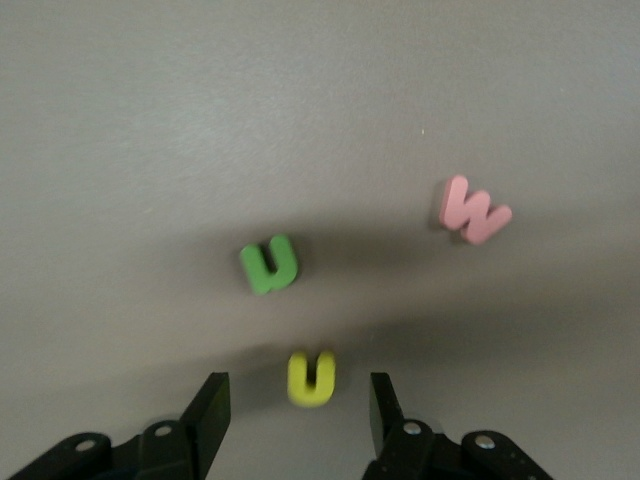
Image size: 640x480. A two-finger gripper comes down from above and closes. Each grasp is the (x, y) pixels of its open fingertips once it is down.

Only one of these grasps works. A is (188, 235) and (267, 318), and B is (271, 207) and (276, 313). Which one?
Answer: B

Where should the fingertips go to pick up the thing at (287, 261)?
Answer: [[225, 276], [316, 249]]

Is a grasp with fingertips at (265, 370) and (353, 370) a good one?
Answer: Yes

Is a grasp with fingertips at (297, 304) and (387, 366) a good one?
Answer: No

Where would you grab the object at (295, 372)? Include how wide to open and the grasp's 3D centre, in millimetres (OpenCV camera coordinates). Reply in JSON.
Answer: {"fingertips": [[266, 376], [352, 376]], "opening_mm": 44, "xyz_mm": [-7, 68, 199]}

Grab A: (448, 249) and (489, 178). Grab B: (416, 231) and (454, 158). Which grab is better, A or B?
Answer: A

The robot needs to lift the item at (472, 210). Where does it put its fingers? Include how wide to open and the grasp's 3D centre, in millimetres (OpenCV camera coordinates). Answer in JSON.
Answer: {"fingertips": [[442, 252], [493, 173]], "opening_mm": 46, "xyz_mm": [72, -16, 193]}

